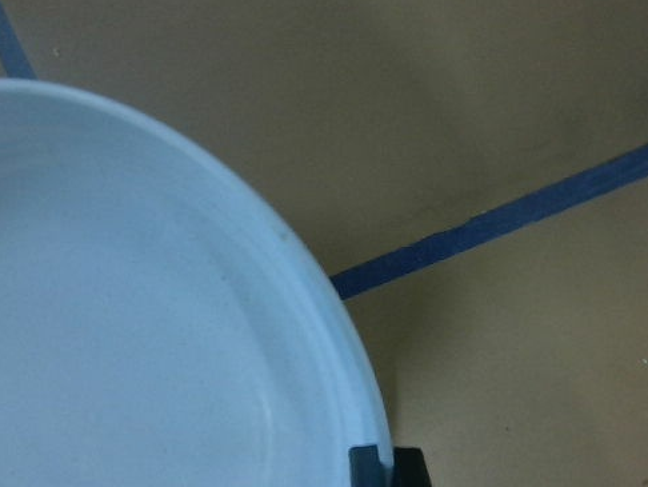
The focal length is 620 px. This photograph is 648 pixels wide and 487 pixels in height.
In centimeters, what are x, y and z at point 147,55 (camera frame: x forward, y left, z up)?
(22.7, 6.3, 6.8)

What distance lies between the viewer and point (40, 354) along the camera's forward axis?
212 millimetres

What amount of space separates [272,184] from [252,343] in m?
0.06

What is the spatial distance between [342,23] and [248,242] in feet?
0.27

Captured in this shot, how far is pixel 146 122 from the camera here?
0.587 feet

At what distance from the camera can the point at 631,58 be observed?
0.653 ft

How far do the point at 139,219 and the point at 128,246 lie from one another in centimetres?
1.1

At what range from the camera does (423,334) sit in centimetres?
22.5

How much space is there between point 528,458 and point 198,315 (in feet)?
0.43

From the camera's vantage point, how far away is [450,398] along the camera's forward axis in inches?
8.94

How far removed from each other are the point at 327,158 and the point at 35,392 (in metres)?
0.13

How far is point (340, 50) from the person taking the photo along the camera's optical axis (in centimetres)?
21.5

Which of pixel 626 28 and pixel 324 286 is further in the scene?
pixel 626 28

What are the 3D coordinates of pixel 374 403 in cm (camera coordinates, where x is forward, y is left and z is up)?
(16.2, -1.3, -4.2)

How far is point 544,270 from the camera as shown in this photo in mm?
214

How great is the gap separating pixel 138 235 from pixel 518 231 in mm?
127

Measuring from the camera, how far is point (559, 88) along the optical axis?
8.04 inches

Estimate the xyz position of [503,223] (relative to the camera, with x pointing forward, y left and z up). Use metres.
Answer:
(0.214, -0.062, 0.007)

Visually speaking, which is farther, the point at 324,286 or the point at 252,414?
the point at 252,414

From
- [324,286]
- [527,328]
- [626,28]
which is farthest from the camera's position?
[527,328]

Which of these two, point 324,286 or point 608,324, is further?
point 608,324

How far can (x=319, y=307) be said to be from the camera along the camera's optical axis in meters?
0.18

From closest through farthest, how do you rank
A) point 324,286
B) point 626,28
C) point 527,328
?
point 324,286
point 626,28
point 527,328
